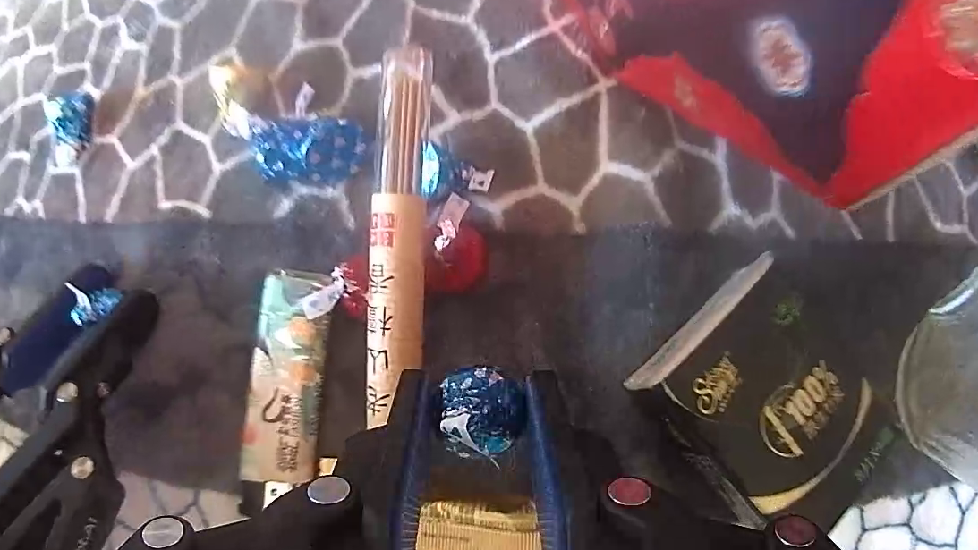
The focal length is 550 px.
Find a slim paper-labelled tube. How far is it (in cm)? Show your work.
Pixel: (400, 213)
Endpoints: (368, 236), (423, 238)
Size in the image = √((423 - 368)² + (238 - 236)²) = 55 px
True size ≈ 1.6 cm
Depth = focal length · true size / size in the image = 550 · 1.6 / 55 = 16.0 cm
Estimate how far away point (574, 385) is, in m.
0.16
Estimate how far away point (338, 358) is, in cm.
17.2
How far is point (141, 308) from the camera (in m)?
0.16
